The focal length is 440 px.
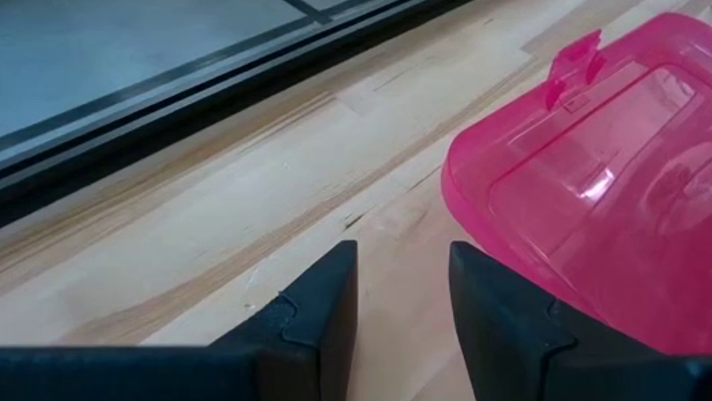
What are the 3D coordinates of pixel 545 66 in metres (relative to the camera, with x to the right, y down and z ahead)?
(0.138, -0.097, 0.310)

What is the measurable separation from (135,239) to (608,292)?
220 millimetres

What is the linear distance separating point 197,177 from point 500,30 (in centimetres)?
25.7

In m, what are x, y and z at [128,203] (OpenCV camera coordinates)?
(-0.114, 0.001, 0.223)

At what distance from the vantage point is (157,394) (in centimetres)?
3.5

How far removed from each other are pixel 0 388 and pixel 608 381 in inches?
2.31

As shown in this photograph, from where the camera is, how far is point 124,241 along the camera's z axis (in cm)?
20.8

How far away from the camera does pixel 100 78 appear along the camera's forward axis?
5.355 ft

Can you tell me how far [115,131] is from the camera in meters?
0.228

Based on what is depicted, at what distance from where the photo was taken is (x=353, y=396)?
16.7 centimetres

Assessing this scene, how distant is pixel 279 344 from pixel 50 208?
21.3cm

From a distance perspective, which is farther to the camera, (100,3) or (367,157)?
(100,3)

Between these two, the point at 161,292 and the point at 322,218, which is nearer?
the point at 161,292

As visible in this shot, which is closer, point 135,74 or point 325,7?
point 135,74

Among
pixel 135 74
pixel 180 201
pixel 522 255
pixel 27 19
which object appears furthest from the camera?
pixel 27 19

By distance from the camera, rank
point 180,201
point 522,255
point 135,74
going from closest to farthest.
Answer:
point 522,255 < point 180,201 < point 135,74

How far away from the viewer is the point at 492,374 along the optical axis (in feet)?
0.265

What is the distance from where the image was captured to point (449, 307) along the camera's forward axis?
0.625ft

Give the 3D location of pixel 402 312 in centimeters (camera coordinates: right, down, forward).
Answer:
(2.0, 4.8, 18.8)

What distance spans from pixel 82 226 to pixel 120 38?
1.924m

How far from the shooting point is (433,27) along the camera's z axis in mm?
339

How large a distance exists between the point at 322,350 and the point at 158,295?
151mm

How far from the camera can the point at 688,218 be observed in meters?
0.217
